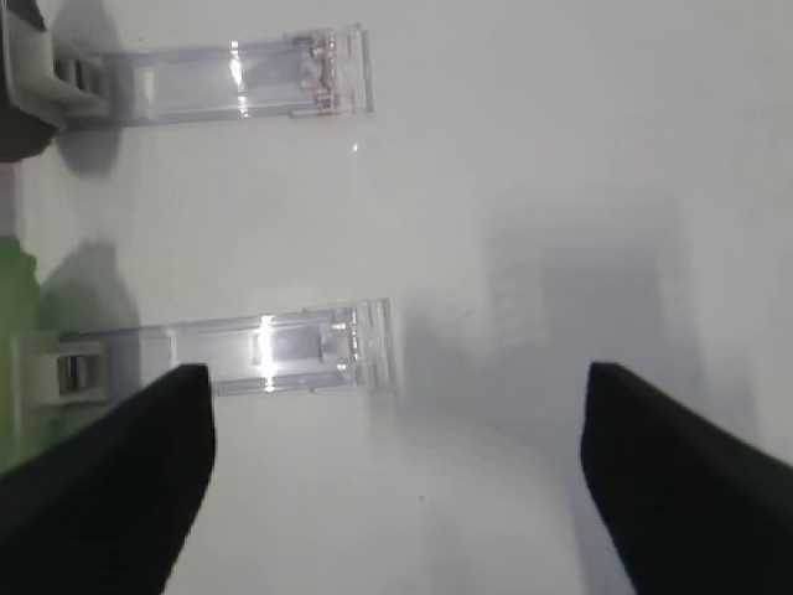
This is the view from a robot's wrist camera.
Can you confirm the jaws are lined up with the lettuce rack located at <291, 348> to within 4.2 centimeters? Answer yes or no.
no
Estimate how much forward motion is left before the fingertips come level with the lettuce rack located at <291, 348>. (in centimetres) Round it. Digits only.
14
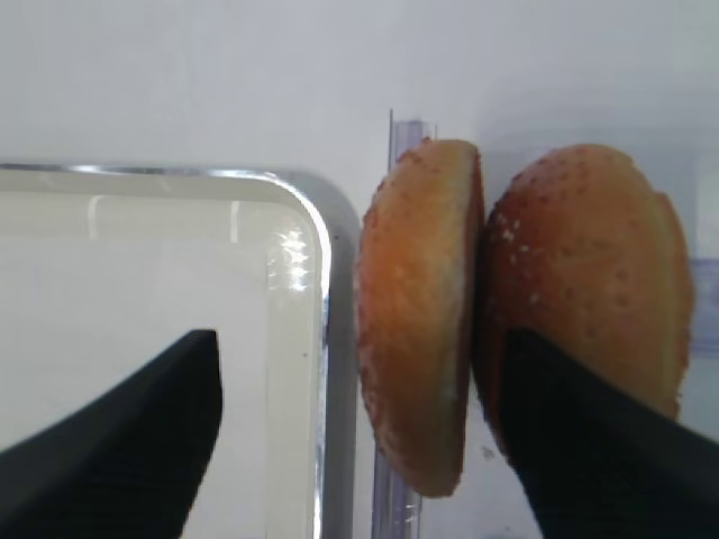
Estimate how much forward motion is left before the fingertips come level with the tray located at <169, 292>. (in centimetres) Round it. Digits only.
10
